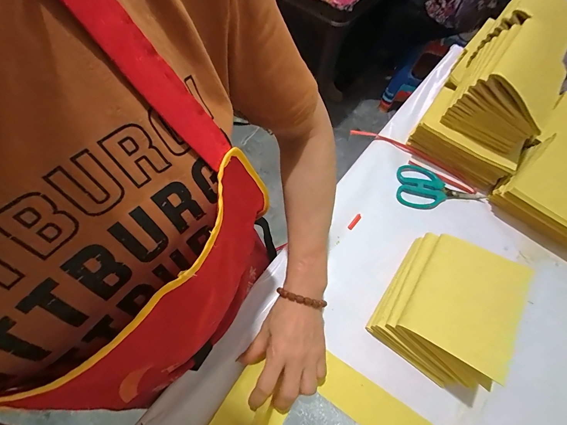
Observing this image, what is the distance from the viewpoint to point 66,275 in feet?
0.49

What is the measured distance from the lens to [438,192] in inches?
20.19

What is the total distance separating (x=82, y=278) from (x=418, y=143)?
0.56 metres

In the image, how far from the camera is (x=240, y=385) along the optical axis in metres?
0.35

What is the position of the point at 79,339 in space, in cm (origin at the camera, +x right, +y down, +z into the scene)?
(-11.4, 7.0, 16.2)

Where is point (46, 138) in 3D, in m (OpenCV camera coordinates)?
(-0.105, -0.033, 0.128)

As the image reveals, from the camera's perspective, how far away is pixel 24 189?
127mm

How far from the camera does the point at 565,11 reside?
1.770 feet

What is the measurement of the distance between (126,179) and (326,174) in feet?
0.70

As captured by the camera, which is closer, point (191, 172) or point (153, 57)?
point (153, 57)

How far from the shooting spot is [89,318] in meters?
0.16

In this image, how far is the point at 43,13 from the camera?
0.12m

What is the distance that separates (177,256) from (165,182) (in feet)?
0.17

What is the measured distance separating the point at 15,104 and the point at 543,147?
679 mm

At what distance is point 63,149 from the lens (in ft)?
0.44

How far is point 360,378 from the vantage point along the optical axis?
0.36 meters

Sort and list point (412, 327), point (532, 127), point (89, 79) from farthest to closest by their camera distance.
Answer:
point (532, 127)
point (412, 327)
point (89, 79)

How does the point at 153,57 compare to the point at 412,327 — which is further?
the point at 412,327

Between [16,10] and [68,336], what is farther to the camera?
[68,336]

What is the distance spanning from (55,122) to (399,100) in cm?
197.9

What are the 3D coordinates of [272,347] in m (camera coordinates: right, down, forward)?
(-0.012, 0.147, 0.317)

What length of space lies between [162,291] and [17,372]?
0.08 metres

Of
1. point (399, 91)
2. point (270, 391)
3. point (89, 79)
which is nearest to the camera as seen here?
point (89, 79)
